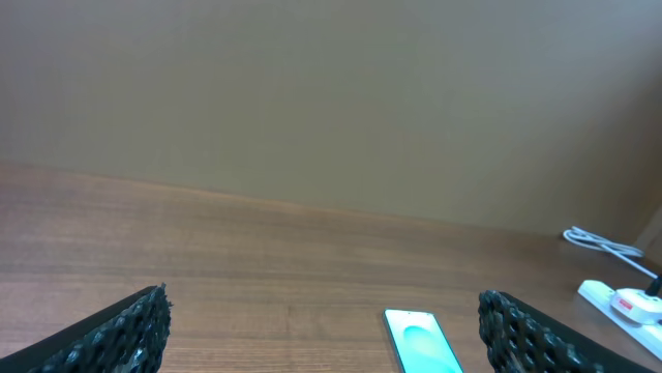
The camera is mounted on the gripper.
* **the phone camera depth (inches):** 14.6
* **lateral correction for the phone:** right
* **vertical error from the gripper axis to the phone, wrist view (inches; count up as positive):** -10.0
